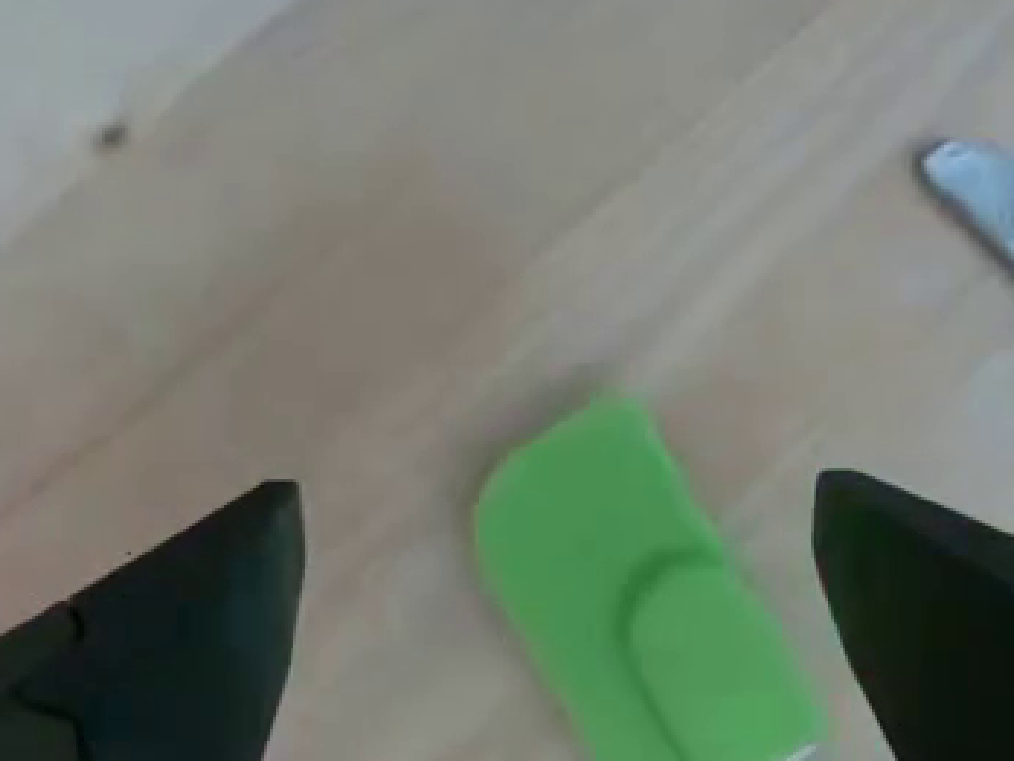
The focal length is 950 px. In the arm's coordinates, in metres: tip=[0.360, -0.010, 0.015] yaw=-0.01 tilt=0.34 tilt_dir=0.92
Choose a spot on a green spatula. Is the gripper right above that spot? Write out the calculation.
Green spatula: at (640, 617)
Spot straight below the gripper: (514, 476)
Gap right in the picture ~ 0.018 m
Gap up in the picture ~ -0.021 m
Picture right, in the arm's axes = (cos(yaw), sin(yaw)) = (cos(-0.01), sin(-0.01)) = (1.000, -0.010)
Picture up, in the arm's axes = (-sin(yaw), cos(yaw)) = (0.010, 1.000)
Move = gap right * picture right + gap up * picture up = 0.018 * (1.000, -0.010) + (-0.021) * (0.010, 1.000) = (0.018, -0.021) m
Goal = tip + move = (0.360, -0.010) + (0.018, -0.021) = (0.378, -0.031) m
Distance to move = sqrt(0.018**2 + (-0.021)**2) = 0.028 m
Lined up (within 0.02 m)? 0.028 >= 0.02, so no
